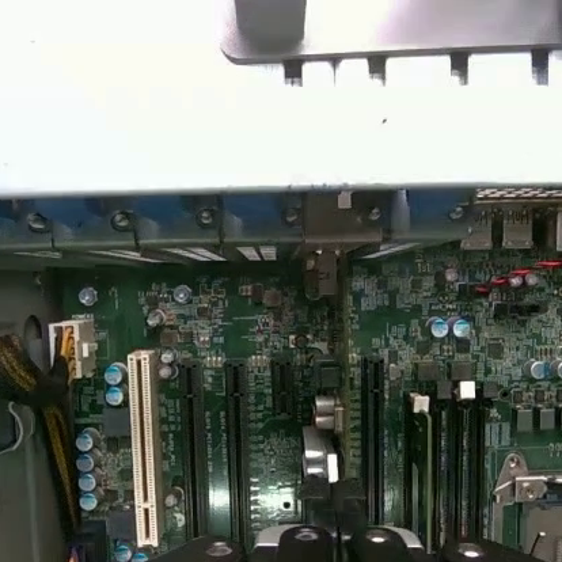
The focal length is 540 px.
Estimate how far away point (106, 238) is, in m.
0.129
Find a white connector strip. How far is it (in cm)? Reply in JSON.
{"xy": [140, 360], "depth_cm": 22.9}
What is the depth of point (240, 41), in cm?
24.2
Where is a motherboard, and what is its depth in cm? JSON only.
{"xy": [486, 383], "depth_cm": 23.2}
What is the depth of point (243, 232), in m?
0.130
